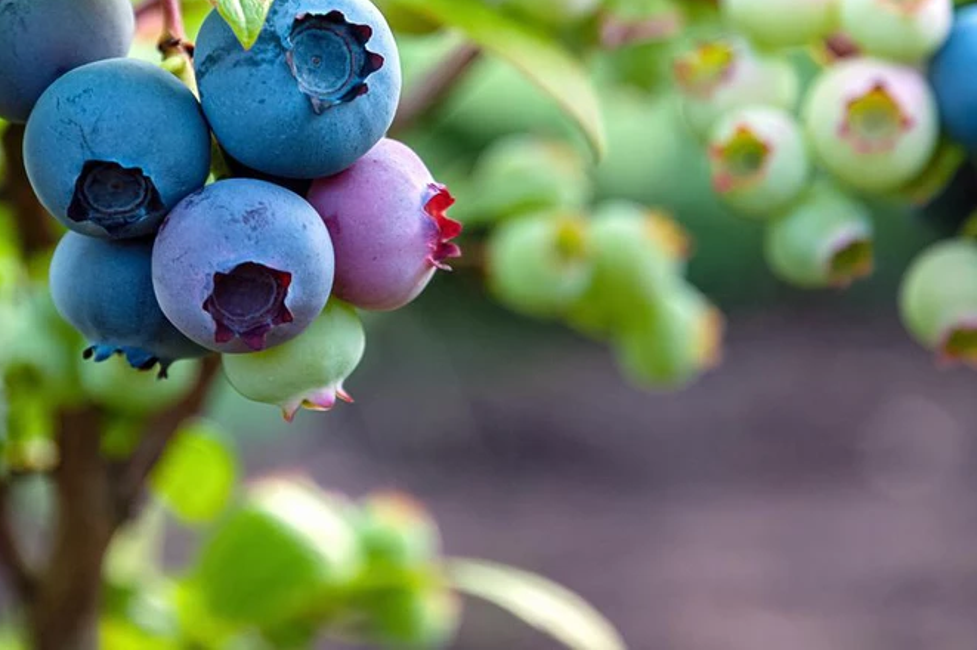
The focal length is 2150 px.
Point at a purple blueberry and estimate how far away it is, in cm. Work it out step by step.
Location: (302, 81)
Edges: (216, 135), (387, 27)
Size in pixels = √((387 − 216)² + (135 − 27)²) = 202 px
Real size ≈ 1.6 cm
Depth = focal length × real size / size in pixels = 2150 × 1.6 / 202 = 17.0 cm
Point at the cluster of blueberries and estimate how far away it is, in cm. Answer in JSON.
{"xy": [260, 197], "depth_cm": 16.7}
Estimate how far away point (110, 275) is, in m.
0.177
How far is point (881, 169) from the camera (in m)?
0.245
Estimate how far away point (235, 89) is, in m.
0.169
